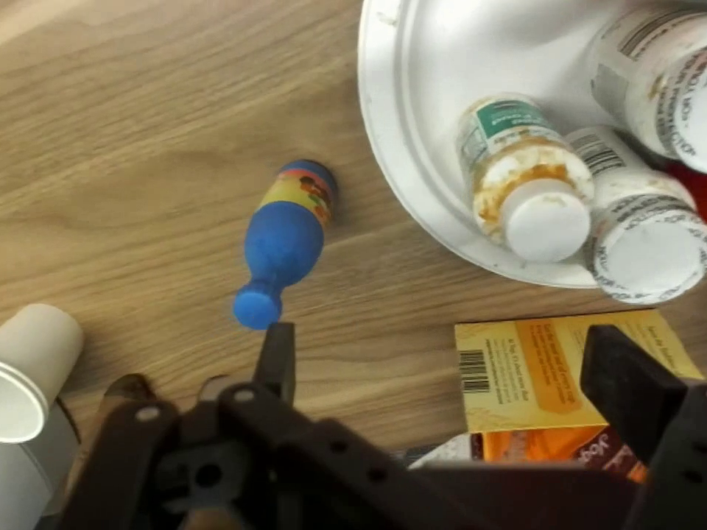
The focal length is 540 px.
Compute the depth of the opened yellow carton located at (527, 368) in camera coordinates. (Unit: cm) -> 27.6
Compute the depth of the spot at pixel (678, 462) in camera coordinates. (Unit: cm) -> 8.9
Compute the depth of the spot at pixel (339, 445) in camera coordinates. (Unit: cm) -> 9.1
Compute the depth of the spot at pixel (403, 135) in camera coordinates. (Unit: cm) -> 24.0
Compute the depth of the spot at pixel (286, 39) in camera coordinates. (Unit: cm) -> 24.2
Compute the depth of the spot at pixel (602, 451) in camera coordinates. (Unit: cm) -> 26.5
